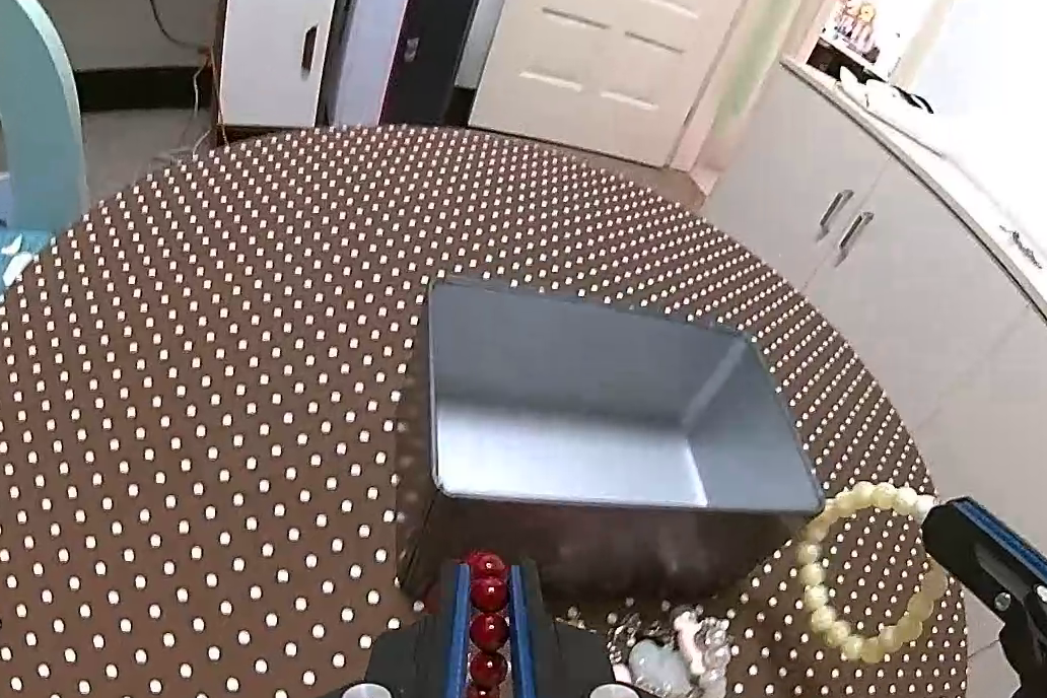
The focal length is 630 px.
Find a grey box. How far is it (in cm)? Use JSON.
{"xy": [625, 449], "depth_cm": 28.9}
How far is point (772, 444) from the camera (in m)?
0.236
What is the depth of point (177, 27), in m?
1.588
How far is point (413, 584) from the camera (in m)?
0.215
